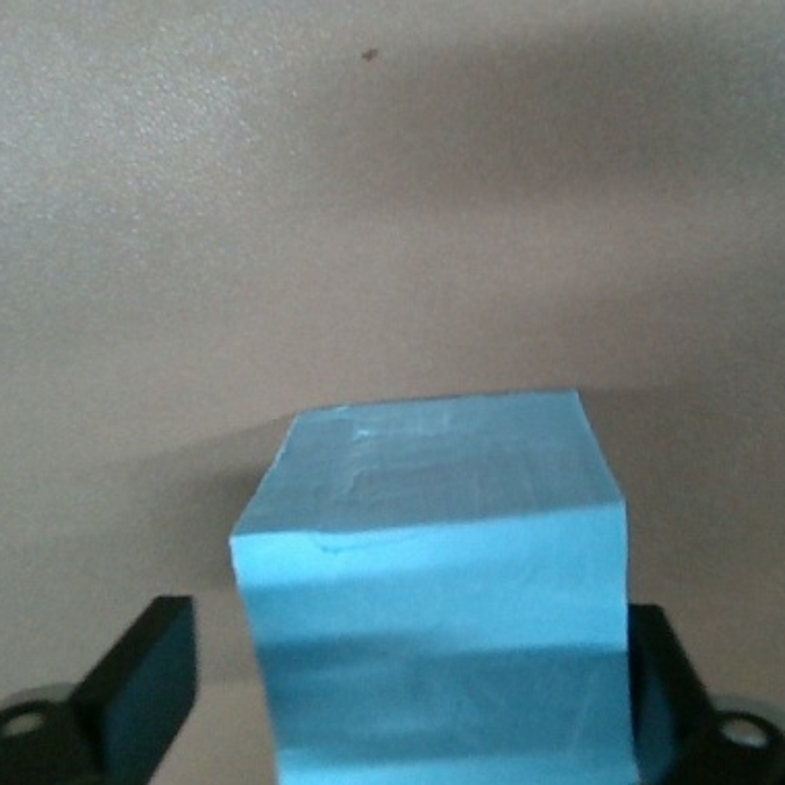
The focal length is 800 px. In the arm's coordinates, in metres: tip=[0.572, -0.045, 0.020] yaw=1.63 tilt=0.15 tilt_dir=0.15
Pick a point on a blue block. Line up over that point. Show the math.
Blue block: pixel (432, 546)
Spot straight below the gripper: (408, 656)
Offset right in the image: about 0.007 m
Offset up in the image: about 0.045 m
Image right, in the arm's axes = (cos(yaw), sin(yaw)) = (cos(1.63), sin(1.63)) = (-0.059, 0.998)
Image up, in the arm's axes = (-sin(yaw), cos(yaw)) = (-0.998, -0.059)
Move = offset right * image right + offset up * image up = 0.007 * (-0.059, 0.998) + 0.045 * (-0.998, -0.059) = (-0.045, 0.004) m
Target = tip + move = (0.572, -0.045) + (-0.045, 0.004) = (0.527, -0.041) m
Distance to move = sqrt((-0.045)^2 + 0.004^2) = 0.045 m
Lined up before moving (within 0.02 m)? 0.045 >= 0.02, so no
